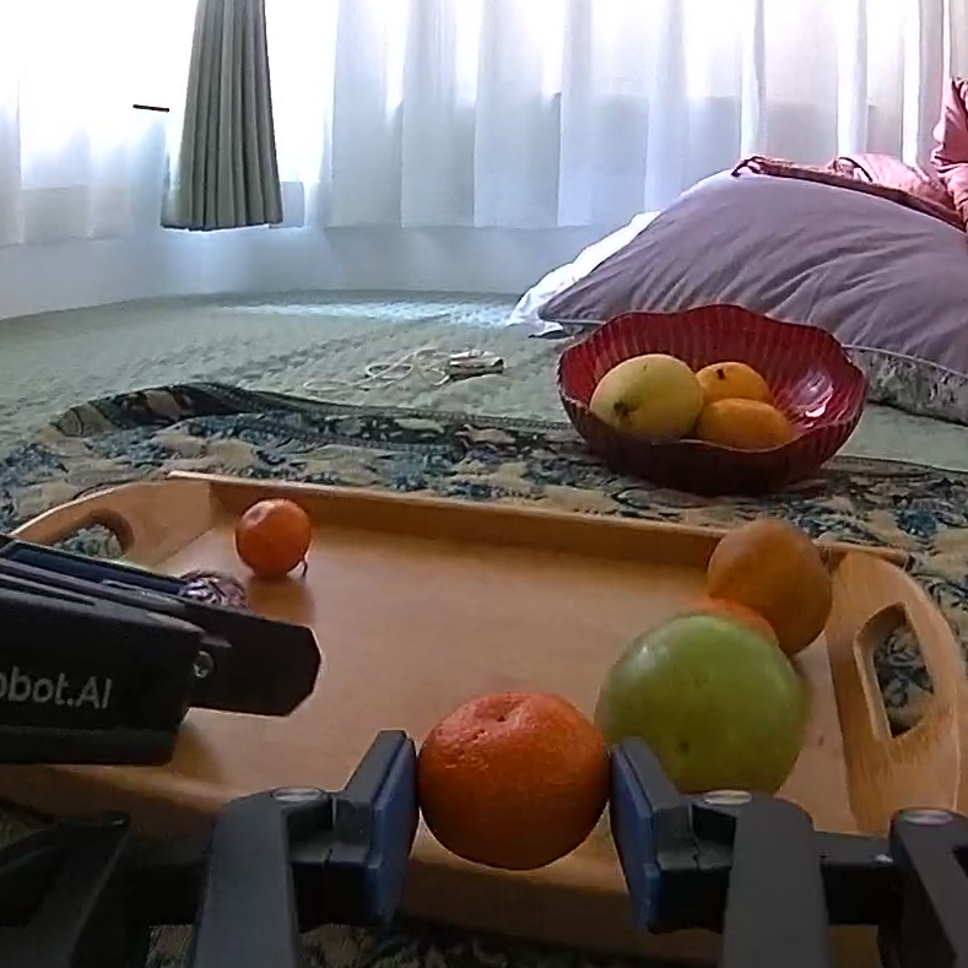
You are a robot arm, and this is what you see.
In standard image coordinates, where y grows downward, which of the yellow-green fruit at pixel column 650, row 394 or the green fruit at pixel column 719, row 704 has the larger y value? the green fruit
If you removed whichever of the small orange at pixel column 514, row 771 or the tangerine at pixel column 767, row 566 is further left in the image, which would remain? the tangerine
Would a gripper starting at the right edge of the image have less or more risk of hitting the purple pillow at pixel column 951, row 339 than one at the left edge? more
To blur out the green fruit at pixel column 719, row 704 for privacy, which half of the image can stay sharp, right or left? left
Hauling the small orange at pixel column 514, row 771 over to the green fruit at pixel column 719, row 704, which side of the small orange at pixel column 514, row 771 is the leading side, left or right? right
